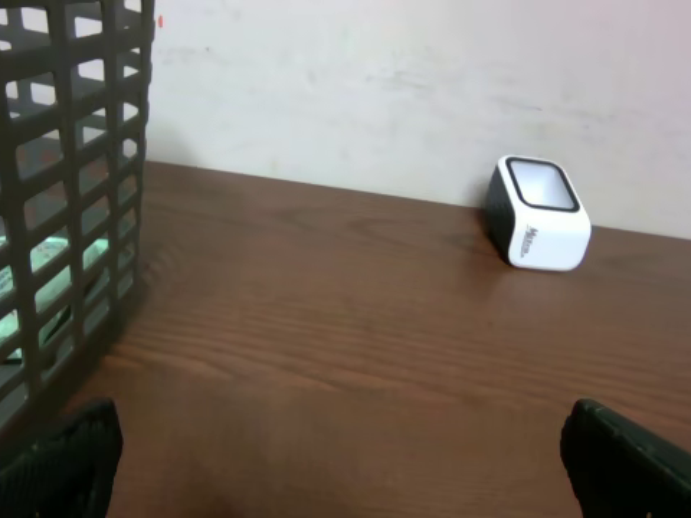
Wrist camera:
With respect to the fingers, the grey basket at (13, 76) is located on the left.
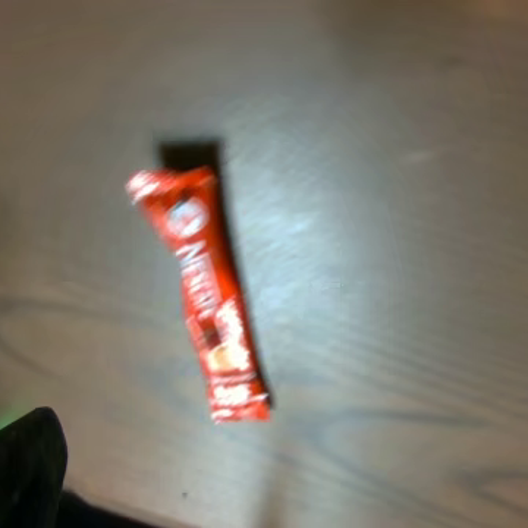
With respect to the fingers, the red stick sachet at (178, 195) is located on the left.
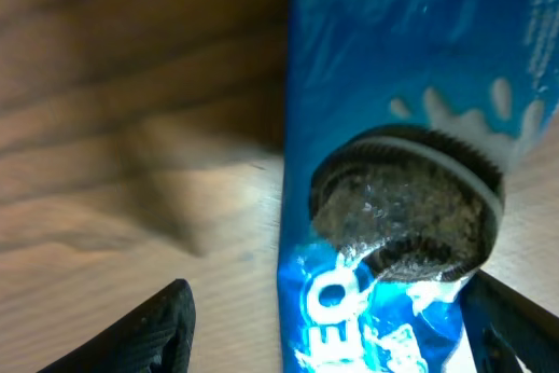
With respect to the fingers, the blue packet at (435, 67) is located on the right.
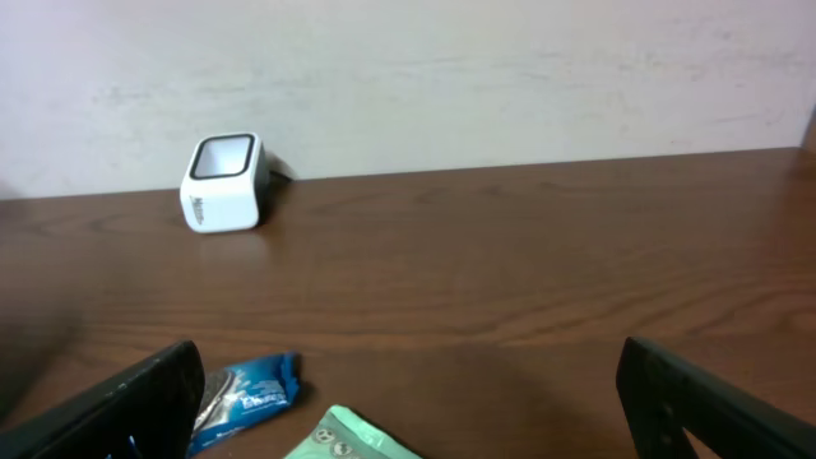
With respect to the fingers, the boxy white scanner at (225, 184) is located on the left.
